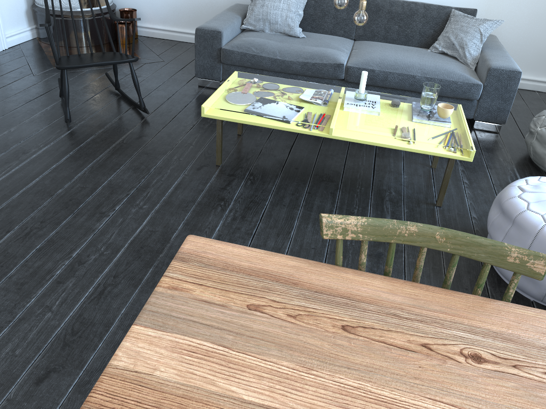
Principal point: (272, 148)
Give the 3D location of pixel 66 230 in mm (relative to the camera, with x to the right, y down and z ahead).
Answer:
(-944, 374, 2145)

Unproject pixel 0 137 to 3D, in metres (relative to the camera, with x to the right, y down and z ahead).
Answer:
(-1.65, -0.07, 2.85)

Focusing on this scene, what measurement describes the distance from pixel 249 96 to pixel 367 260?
10.2m

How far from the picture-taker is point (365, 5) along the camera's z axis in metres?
2.33

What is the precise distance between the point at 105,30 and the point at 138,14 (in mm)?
458

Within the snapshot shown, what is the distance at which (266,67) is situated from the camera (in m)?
3.56

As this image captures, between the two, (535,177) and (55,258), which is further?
(535,177)

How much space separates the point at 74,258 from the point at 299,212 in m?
1.08

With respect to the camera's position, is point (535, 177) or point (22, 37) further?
point (22, 37)

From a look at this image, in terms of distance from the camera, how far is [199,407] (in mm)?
725

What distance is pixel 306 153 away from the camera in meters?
2.96

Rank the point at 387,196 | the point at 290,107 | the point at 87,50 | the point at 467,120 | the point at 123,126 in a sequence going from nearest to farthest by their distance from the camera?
1. the point at 387,196
2. the point at 123,126
3. the point at 467,120
4. the point at 87,50
5. the point at 290,107

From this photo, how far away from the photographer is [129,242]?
2106 millimetres

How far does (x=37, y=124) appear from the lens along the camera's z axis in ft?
9.96

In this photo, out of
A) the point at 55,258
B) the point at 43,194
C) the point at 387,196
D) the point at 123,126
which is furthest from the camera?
the point at 123,126

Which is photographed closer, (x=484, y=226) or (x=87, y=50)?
(x=484, y=226)

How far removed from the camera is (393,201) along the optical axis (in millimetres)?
2547

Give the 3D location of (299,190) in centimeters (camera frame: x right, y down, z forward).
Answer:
(14, 23, 257)

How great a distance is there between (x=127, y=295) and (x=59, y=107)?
1924mm

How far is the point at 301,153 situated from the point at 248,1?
2.21 metres

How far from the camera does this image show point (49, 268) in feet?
6.34

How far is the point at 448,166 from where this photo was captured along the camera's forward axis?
2409 millimetres

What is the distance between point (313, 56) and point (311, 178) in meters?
1.19
